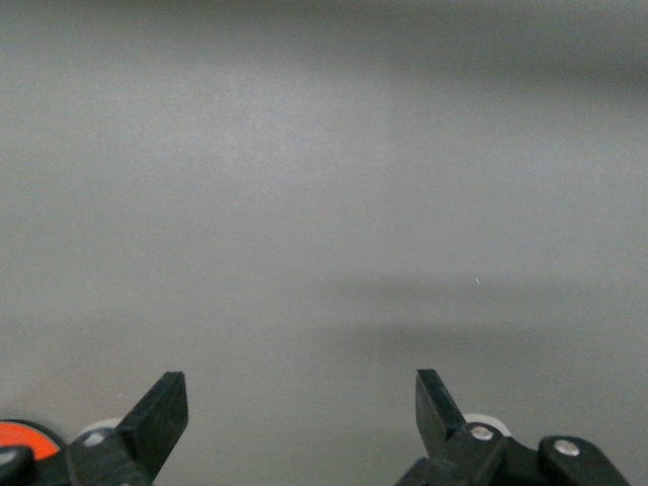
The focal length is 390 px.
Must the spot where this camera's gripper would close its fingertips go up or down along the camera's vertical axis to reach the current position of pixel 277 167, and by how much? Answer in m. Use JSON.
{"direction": "up", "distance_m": 0.170}

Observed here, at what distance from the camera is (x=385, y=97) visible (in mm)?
518

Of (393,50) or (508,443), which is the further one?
(393,50)

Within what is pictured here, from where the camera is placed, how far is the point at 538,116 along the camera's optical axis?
52.1 cm

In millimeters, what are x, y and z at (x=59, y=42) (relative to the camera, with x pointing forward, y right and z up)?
(510, -351, 269)

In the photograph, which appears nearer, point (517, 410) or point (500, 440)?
point (500, 440)

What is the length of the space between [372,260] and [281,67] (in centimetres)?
28.5

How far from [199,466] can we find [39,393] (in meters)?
0.264

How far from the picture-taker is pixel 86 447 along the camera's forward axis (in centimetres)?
10.3

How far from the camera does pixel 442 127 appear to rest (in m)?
0.524

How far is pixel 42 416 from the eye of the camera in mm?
590

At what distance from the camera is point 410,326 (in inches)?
22.23

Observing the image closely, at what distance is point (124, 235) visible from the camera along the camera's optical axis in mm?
548

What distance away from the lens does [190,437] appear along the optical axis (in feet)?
1.948

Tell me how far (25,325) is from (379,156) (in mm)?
565

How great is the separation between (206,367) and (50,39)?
0.489m

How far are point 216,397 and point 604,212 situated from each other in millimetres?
617

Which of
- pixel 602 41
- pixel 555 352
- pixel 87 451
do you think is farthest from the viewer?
pixel 555 352

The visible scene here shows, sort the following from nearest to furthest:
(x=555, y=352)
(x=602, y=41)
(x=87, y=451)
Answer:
(x=87, y=451)
(x=602, y=41)
(x=555, y=352)

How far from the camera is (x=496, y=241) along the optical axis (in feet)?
1.791

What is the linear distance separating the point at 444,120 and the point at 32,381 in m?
0.704

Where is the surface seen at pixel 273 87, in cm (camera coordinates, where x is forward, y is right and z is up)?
(51.7, -7.0, 21.1)

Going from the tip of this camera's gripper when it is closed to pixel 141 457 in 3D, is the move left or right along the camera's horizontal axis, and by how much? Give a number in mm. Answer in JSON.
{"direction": "left", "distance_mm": 46}

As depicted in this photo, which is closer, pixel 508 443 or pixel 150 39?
pixel 508 443

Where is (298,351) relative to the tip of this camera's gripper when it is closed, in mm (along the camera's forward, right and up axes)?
(407, -32, -90)

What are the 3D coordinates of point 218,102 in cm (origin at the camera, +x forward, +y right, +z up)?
(52.0, -14.5, 19.2)

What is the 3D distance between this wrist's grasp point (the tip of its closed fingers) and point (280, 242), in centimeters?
39.3
